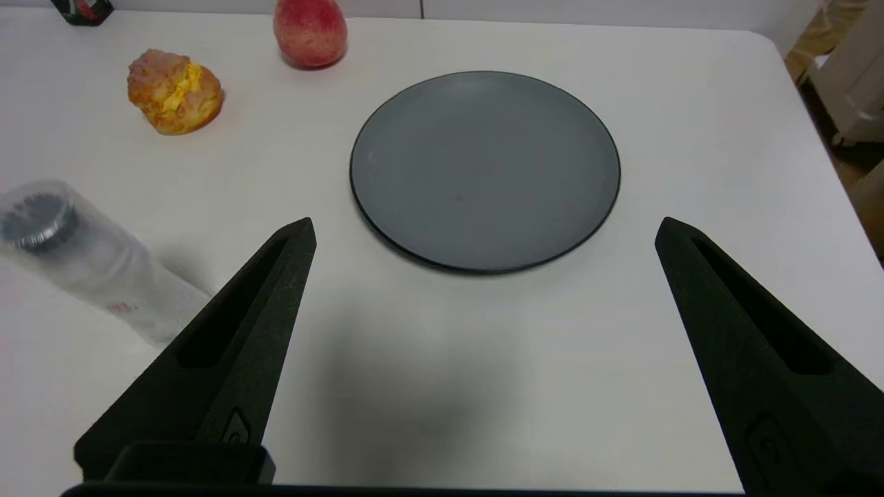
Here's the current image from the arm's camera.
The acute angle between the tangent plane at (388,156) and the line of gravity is 72°.
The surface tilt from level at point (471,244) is 8°.
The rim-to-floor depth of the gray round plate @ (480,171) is 15 millimeters.
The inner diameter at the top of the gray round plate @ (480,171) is 208 millimeters.
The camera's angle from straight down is 34°.
